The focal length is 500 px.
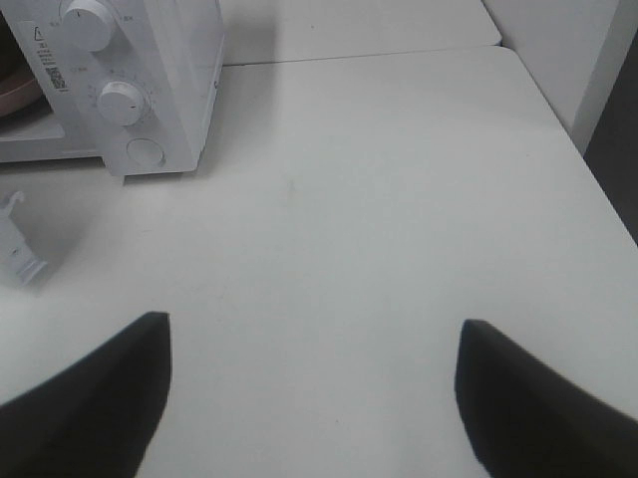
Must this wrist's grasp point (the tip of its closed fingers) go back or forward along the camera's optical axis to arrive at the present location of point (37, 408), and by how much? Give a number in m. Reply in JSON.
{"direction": "back", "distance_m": 0.047}

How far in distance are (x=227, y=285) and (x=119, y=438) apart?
0.358 metres

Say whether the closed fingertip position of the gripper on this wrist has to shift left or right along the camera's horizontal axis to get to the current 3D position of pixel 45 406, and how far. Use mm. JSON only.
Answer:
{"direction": "left", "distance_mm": 41}

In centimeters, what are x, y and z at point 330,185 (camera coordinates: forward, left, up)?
(52.8, -1.2, 3.8)

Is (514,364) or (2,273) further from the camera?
(2,273)

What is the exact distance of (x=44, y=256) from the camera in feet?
1.582

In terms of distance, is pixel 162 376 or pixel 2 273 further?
pixel 2 273

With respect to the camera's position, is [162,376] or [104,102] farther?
[104,102]

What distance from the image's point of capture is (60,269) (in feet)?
1.540

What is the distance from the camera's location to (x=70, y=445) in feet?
0.228

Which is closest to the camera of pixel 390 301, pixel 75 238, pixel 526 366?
pixel 526 366

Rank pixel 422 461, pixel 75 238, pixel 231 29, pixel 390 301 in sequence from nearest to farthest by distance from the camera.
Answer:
pixel 422 461
pixel 390 301
pixel 75 238
pixel 231 29

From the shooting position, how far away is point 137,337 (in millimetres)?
99

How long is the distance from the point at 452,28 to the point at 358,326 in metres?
0.540

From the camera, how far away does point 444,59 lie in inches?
27.36

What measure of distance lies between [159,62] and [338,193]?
0.690ft

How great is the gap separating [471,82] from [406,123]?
4.90 inches

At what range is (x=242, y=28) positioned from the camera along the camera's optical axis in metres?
0.799

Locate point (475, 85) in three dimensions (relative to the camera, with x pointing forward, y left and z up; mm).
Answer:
(646, -201, 175)

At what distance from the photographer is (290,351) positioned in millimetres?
394

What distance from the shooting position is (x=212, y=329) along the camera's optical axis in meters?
0.414

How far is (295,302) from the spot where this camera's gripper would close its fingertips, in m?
0.309

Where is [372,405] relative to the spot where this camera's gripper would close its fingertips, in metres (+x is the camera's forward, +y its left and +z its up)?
(0.239, -0.038, -0.102)

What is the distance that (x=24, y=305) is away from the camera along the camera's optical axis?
1.453ft

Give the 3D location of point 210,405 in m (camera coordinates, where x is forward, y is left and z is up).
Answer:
(0.368, 0.079, -0.136)

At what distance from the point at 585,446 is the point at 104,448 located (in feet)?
0.246

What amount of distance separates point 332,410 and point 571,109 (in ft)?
1.420
